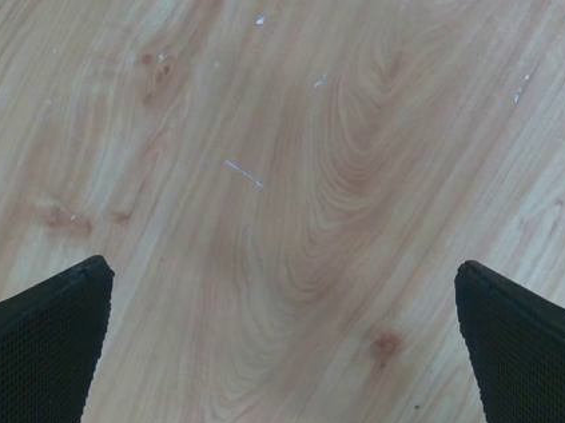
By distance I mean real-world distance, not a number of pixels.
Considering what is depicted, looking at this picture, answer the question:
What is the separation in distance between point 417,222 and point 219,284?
0.10 metres

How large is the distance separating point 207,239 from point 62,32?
12.6cm

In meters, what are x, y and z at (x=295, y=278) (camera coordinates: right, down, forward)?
(0.006, 0.031, 0.272)

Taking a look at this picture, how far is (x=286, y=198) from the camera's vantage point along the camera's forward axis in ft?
0.89

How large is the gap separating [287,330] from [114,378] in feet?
0.31

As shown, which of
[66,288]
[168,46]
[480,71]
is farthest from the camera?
[168,46]

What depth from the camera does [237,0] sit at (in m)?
0.27

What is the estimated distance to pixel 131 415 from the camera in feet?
0.96

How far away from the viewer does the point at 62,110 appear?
28.7cm

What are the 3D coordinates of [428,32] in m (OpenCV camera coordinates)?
(0.064, -0.079, 0.253)

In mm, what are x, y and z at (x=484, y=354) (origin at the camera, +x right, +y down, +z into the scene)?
(45, 32, 130)

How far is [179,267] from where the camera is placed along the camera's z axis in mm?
283

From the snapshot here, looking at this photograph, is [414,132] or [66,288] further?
[414,132]

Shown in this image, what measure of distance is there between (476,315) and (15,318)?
0.323 feet

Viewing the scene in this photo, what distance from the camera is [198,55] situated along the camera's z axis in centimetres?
27.3

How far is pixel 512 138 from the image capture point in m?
0.25

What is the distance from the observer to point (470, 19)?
249 mm

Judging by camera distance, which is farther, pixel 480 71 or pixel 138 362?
pixel 138 362

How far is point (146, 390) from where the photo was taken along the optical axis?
0.29 m

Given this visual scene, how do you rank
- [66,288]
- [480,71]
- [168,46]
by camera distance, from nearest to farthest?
[66,288] < [480,71] < [168,46]

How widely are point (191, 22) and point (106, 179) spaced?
8.8 centimetres

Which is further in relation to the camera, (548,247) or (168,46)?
(168,46)

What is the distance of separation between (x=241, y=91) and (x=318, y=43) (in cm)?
4.2
